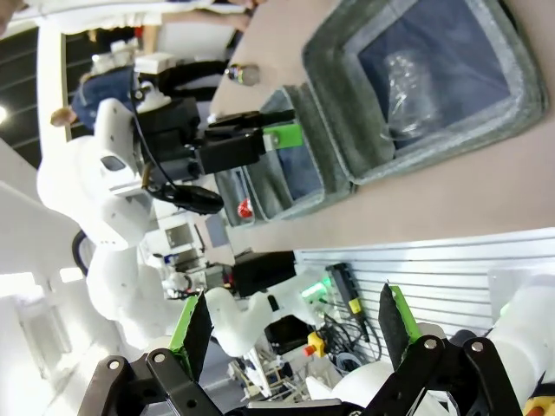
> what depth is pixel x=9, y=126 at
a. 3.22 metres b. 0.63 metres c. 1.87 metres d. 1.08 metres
a. 3.22 metres
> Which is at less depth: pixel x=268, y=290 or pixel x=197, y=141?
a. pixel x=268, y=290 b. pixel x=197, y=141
b. pixel x=197, y=141
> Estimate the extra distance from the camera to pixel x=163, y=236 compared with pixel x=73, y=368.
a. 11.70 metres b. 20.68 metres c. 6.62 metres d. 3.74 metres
d. 3.74 metres
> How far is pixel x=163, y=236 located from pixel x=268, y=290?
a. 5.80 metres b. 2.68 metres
a. 5.80 metres
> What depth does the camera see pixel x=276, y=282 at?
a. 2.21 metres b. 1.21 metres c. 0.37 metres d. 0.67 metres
a. 2.21 metres
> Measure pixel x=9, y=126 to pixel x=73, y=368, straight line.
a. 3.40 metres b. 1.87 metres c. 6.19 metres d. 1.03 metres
a. 3.40 metres
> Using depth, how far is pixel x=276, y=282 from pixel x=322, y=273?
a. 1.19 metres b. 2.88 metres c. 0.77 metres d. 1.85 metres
a. 1.19 metres
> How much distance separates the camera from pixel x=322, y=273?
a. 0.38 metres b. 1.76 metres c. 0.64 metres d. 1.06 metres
d. 1.06 metres
